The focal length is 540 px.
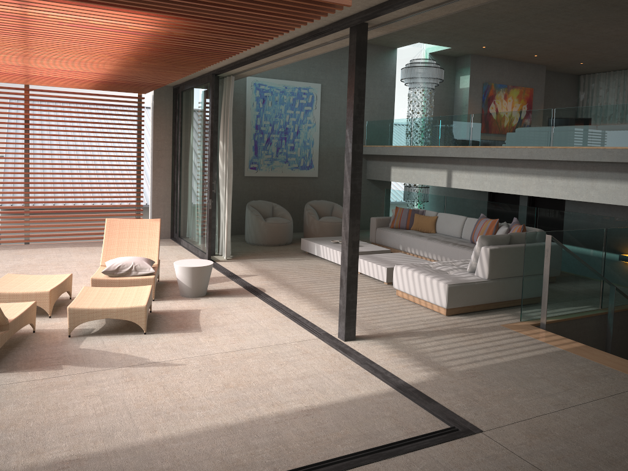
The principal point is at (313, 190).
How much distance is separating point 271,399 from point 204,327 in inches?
67.5

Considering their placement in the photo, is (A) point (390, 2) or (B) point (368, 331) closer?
(A) point (390, 2)

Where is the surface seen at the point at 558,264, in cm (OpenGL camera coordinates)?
(276, -84, -612)

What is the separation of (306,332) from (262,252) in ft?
13.7

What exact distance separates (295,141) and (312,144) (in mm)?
407

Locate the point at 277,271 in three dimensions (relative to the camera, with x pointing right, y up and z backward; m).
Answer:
(-0.54, -1.20, -7.98)

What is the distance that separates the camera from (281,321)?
5701 millimetres

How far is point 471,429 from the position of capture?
11.5ft

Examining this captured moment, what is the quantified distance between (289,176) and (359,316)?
242 inches

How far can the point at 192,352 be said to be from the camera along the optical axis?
4718mm

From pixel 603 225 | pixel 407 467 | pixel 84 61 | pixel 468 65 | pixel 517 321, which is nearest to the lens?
pixel 407 467

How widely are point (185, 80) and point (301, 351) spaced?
6072mm

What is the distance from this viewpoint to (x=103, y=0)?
3.78m

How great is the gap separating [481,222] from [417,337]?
369 centimetres

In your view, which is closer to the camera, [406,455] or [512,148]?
[406,455]

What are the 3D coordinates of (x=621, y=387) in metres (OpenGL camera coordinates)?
(2.42, -1.55, -4.26)

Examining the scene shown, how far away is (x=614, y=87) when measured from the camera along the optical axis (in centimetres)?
1488

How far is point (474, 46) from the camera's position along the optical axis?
12.3 meters

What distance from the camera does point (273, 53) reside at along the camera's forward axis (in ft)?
20.8

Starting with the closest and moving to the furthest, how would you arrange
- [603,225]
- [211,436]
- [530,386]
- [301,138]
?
[211,436] < [530,386] < [603,225] < [301,138]

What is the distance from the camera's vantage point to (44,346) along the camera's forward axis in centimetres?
474

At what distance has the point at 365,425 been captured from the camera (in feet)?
11.6

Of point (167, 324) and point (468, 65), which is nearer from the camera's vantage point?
point (167, 324)
